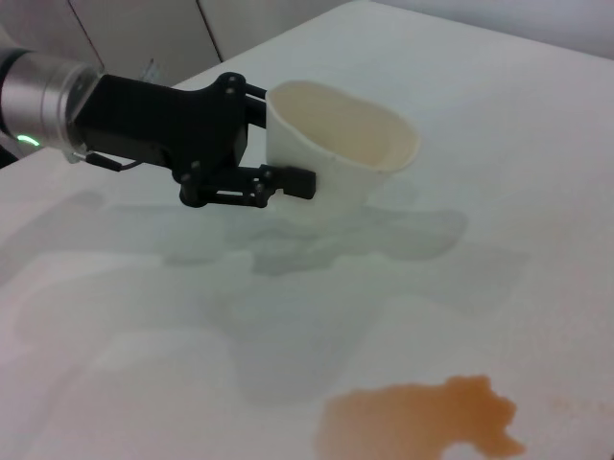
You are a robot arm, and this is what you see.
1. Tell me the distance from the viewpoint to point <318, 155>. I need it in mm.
310 mm.
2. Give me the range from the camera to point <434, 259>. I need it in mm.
364 mm.
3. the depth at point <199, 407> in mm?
323 mm.
